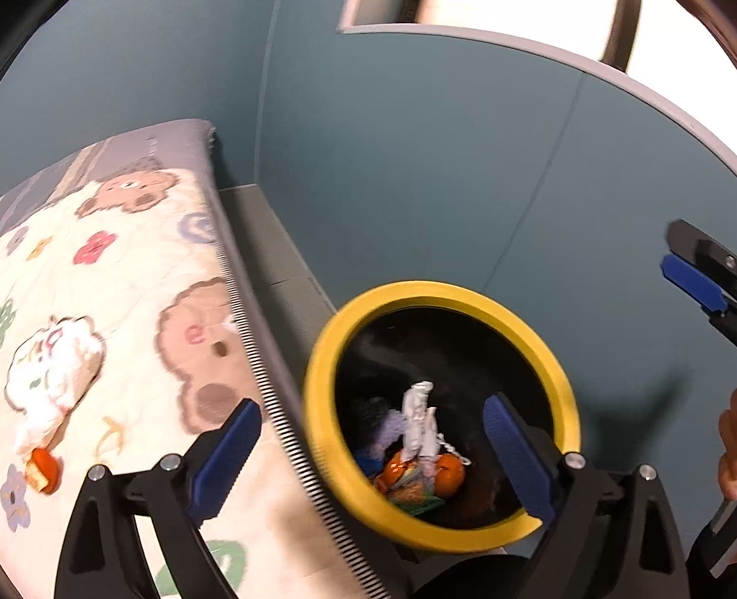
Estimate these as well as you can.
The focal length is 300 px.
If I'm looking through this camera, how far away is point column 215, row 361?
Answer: 9.2 in.
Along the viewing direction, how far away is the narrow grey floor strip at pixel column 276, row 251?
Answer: 46.0 in.
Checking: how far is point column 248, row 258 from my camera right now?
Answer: 43.8 in.
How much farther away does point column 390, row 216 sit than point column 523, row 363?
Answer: 12.6 in.
